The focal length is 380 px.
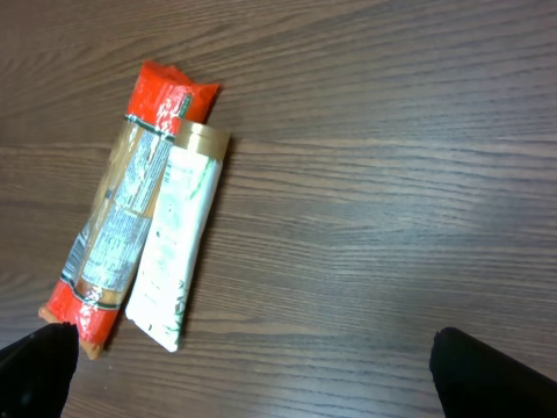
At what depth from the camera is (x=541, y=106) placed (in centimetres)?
28.3

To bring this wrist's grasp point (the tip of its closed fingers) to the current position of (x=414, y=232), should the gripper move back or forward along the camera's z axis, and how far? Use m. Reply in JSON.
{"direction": "forward", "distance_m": 0.210}

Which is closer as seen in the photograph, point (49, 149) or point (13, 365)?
point (13, 365)

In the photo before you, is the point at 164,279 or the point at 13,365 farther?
the point at 164,279

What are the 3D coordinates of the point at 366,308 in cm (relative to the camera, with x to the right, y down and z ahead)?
(7.1, 8.1, 31.3)

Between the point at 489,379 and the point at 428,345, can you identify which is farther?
the point at 428,345

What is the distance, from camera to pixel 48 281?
43.5cm

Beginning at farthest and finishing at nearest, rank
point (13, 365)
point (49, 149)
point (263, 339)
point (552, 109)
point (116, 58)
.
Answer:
point (49, 149) > point (116, 58) > point (263, 339) > point (552, 109) > point (13, 365)

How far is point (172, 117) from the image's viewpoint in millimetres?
348

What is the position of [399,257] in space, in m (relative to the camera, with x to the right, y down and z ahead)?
(0.096, 0.039, 0.307)

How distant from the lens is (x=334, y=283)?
0.323m

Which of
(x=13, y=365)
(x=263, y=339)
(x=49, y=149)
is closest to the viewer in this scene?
(x=13, y=365)

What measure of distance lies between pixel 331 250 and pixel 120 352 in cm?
25.4

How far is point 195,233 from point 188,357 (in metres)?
0.126

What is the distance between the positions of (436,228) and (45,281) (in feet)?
1.418

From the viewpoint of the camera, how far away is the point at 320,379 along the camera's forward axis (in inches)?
12.63

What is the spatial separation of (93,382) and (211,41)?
0.389 meters

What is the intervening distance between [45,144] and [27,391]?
1.518ft

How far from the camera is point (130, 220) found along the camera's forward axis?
359 mm

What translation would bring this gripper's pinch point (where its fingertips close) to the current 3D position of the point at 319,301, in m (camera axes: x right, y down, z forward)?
(0.041, 0.045, 0.231)

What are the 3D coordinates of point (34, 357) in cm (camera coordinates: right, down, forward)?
(-5.1, 3.1, 7.5)

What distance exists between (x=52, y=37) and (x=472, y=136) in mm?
496

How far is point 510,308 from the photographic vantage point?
0.281 meters

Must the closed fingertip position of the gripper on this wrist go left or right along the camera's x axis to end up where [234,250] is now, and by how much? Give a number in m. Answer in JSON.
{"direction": "left", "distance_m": 0.035}

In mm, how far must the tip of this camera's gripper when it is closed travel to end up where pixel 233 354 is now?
276

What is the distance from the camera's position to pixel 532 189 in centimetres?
28.1

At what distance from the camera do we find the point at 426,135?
1.007 feet
